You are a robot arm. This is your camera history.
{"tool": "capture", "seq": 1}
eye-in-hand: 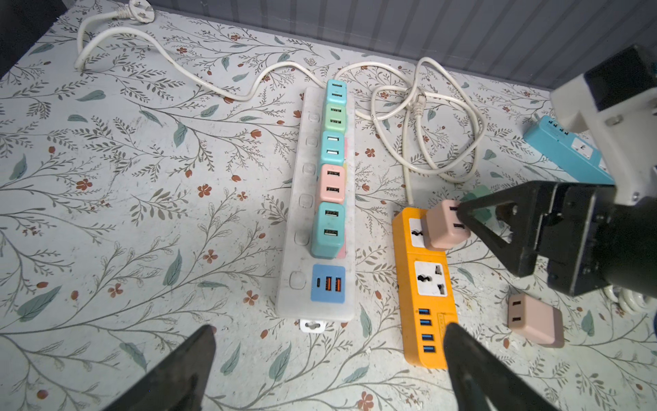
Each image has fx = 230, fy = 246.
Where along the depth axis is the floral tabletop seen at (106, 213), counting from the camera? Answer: 253 mm
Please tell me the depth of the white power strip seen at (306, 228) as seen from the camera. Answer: 253 mm
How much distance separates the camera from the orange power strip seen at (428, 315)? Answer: 235 mm
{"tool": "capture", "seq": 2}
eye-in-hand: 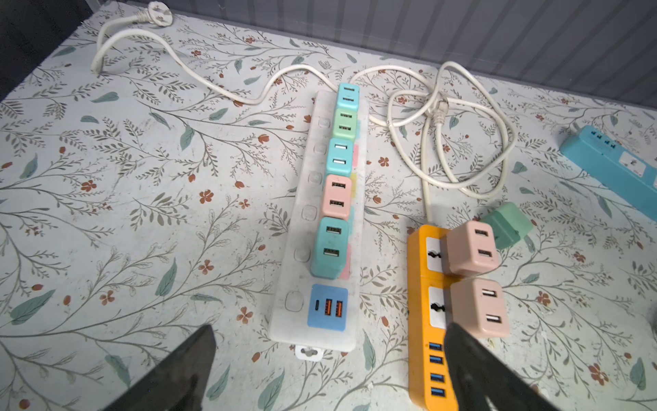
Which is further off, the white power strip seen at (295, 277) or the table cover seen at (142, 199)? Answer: The table cover
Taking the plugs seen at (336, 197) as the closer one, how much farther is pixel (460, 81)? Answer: 228 mm
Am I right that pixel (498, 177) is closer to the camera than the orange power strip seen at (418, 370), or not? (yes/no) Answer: No
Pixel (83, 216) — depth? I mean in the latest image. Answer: 245 mm
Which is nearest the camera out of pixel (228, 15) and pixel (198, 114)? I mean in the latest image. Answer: Pixel (198, 114)
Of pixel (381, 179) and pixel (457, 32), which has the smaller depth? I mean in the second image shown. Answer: Pixel (381, 179)
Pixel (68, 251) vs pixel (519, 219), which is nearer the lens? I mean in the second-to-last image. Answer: Pixel (519, 219)
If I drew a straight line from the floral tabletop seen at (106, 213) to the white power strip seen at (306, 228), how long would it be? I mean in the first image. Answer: 220 mm
